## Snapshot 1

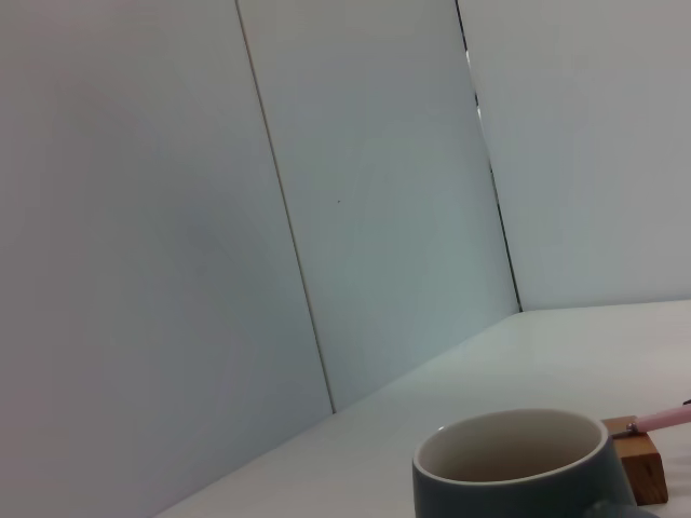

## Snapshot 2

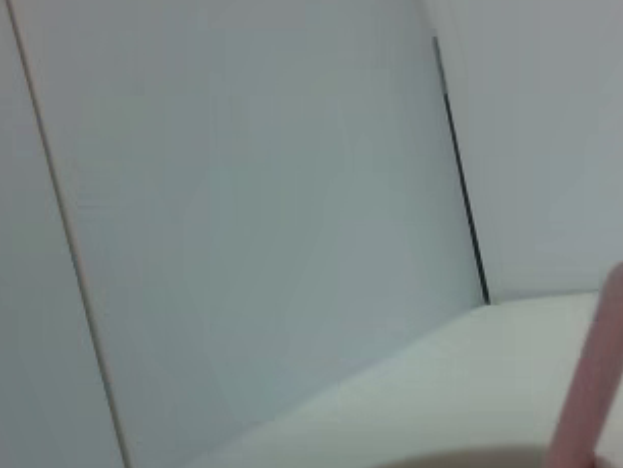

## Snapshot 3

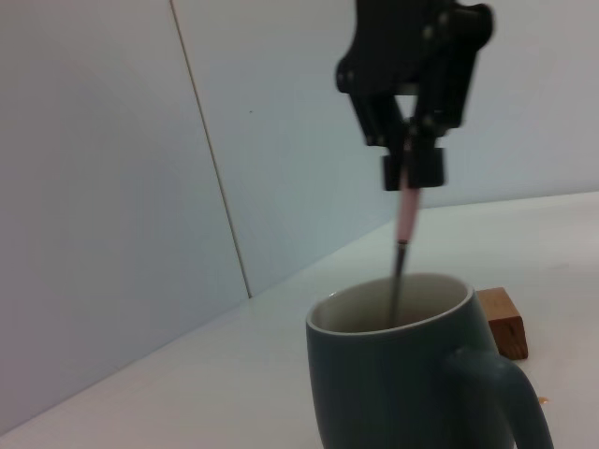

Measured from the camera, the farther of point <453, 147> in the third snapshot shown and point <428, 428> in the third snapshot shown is point <453, 147> in the third snapshot shown.
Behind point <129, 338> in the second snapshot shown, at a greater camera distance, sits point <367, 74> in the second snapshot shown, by 19.6 cm.
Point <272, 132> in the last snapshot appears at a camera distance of 69.2 cm.
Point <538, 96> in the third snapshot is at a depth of 76.5 cm.
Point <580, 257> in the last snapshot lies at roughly 52.2 cm from the camera.
